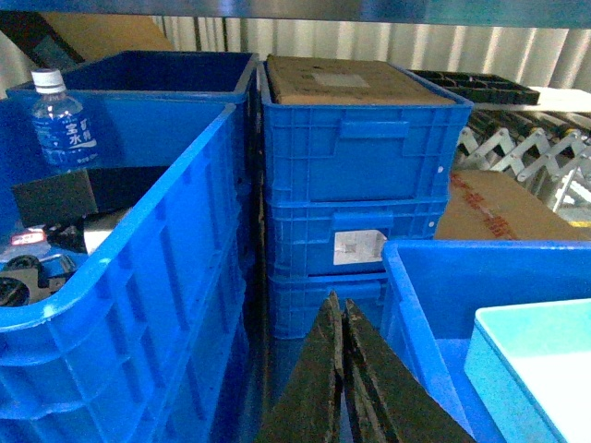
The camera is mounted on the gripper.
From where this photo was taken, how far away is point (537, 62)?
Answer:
1622mm
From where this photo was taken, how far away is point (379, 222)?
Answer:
634mm
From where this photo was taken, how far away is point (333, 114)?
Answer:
540mm
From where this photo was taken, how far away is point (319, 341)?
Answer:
81mm
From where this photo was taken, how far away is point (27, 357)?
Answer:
181mm
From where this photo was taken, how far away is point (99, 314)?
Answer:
203mm
